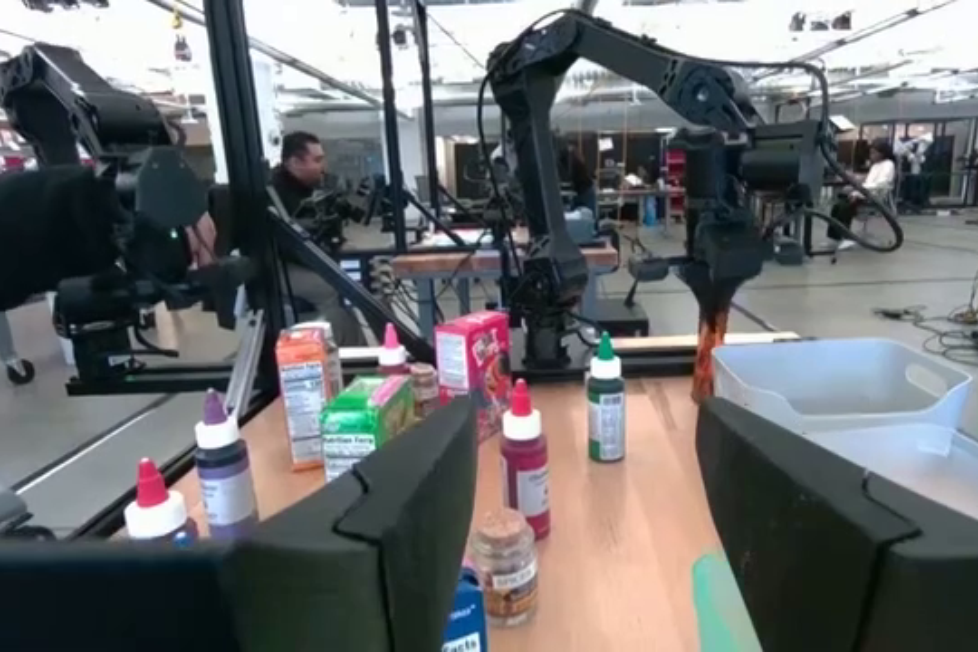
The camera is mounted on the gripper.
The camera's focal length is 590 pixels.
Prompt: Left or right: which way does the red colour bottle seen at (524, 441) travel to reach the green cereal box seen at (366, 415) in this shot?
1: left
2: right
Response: 1

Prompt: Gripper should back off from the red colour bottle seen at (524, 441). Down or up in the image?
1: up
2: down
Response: 1

